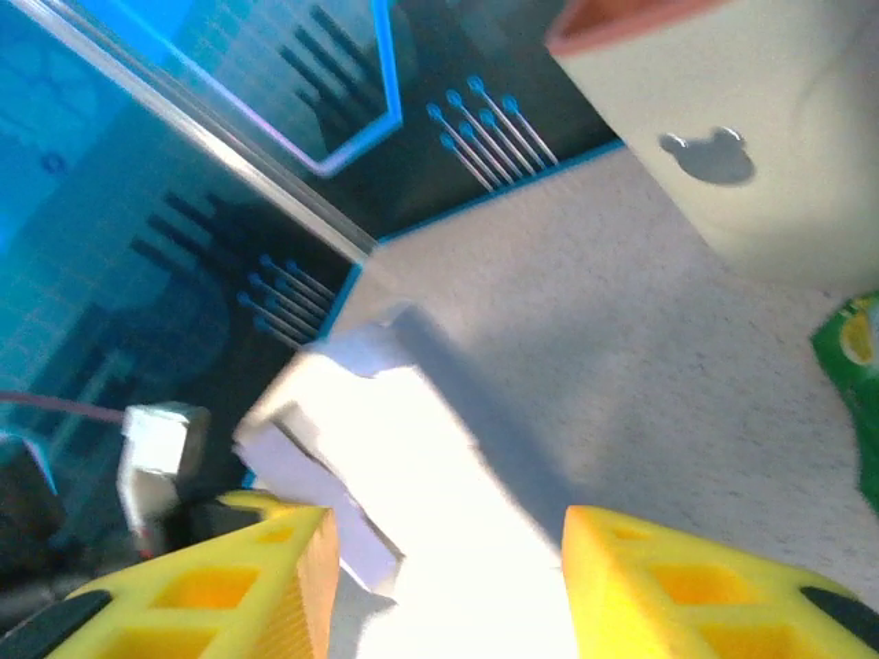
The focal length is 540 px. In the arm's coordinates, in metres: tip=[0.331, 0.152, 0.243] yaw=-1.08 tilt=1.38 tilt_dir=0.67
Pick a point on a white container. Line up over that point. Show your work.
White container: pixel (743, 102)
Where the gripper would land: below the picture
Gap right in the picture: about 0.100 m
Gap up in the picture: about 0.188 m
Picture right, in the arm's axes = (cos(yaw), sin(yaw)) = (cos(-1.08), sin(-1.08)) = (0.471, -0.882)
Picture up, in the arm's axes = (-sin(yaw), cos(yaw)) = (0.882, 0.471)
Move = gap right * picture right + gap up * picture up = 0.100 * (0.471, -0.882) + 0.188 * (0.882, 0.471) = (0.213, 0.000) m
Target = tip + move = (0.331, 0.152) + (0.213, 0.000) = (0.544, 0.152) m
Length of the move = sqrt(0.213^2 + 0.000^2) = 0.213 m
Lined up before moving (within 0.02 m)? 0.213 >= 0.02, so no
